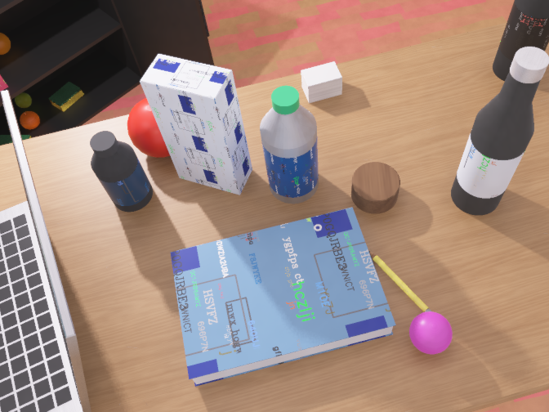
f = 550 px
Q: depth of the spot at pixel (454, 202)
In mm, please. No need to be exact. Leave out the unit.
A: 686
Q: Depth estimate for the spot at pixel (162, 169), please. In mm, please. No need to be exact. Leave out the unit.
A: 756
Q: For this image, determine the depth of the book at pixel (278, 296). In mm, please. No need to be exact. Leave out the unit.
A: 610
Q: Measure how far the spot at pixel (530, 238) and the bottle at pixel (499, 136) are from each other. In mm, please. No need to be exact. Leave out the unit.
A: 167
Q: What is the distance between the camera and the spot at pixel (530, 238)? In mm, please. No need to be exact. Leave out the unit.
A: 654
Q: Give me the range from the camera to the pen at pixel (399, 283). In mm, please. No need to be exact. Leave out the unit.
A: 631
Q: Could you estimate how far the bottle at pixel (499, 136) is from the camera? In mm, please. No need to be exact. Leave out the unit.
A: 555
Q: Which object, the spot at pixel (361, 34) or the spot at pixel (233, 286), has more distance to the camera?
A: spot at pixel (361, 34)
